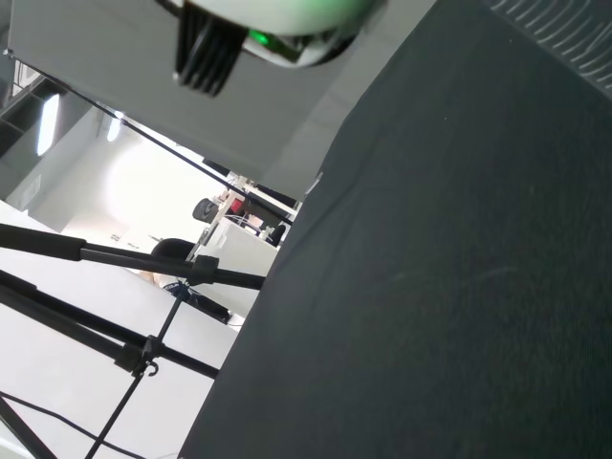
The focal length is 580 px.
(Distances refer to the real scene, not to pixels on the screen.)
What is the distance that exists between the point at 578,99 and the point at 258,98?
1.70m

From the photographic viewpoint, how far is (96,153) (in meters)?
6.90

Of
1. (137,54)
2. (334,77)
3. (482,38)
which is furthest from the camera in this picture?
(137,54)

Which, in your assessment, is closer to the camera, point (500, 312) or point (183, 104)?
point (500, 312)

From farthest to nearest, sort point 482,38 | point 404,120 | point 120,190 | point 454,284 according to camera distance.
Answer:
point 120,190 → point 404,120 → point 482,38 → point 454,284

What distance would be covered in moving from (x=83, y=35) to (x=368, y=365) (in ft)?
6.49

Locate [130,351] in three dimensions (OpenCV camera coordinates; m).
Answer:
(-0.258, 0.176, 0.852)

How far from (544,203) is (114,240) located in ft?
22.55

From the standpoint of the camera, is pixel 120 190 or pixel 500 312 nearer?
pixel 500 312

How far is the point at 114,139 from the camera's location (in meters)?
6.95

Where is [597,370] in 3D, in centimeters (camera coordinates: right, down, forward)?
(7.2, 3.5, 14.8)

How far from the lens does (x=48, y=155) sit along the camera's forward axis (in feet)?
22.22

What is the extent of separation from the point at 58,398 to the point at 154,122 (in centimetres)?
100.8

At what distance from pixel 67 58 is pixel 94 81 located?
11.4 cm

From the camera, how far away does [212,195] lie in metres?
6.95

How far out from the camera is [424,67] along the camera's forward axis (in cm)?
56.8

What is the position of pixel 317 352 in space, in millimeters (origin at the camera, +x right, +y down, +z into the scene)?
(6, 76, 365)

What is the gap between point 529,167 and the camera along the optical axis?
24.5 cm

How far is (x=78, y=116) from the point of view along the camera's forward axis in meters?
7.19

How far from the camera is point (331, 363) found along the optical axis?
331mm

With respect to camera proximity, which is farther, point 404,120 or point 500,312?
point 404,120

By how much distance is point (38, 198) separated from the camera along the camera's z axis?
6.65m

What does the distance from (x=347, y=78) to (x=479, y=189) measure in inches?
57.40
